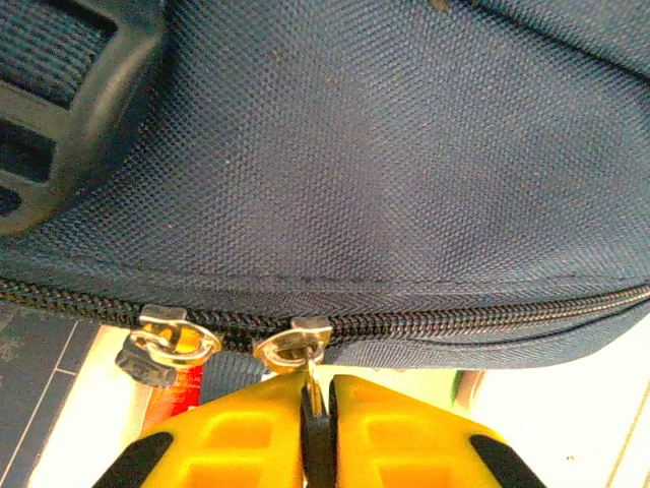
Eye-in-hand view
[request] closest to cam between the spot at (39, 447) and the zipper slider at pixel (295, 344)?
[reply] the zipper slider at pixel (295, 344)
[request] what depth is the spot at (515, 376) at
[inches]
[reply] ~10.1 inches
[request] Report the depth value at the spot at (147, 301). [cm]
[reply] ~7.6 centimetres
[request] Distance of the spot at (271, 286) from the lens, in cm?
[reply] ~7.7 centimetres
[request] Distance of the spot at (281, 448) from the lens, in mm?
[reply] ~60 millimetres
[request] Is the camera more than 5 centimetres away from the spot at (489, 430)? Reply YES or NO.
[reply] YES
